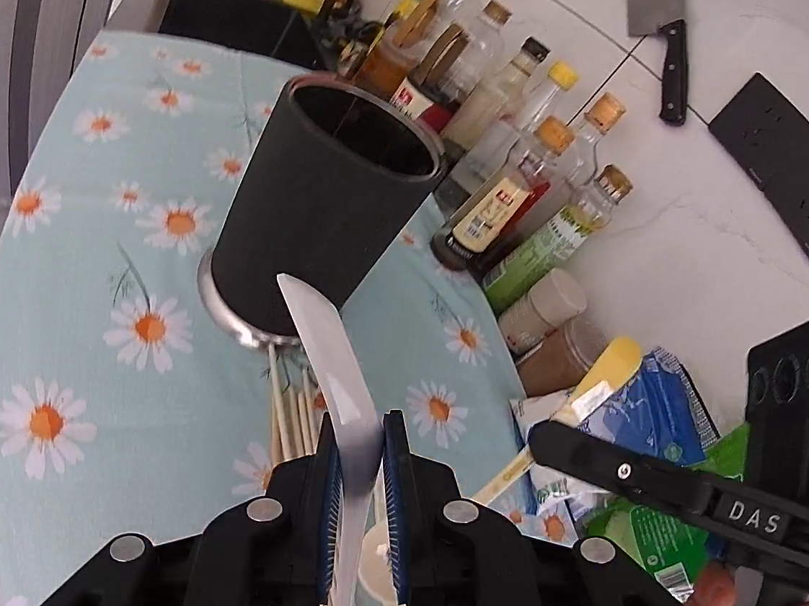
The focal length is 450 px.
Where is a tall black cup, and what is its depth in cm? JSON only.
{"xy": [341, 169], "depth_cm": 21.1}
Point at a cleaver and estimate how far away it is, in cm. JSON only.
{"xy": [661, 16], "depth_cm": 32.2}
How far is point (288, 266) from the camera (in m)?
0.263
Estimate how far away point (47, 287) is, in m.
0.251
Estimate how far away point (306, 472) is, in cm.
9.5
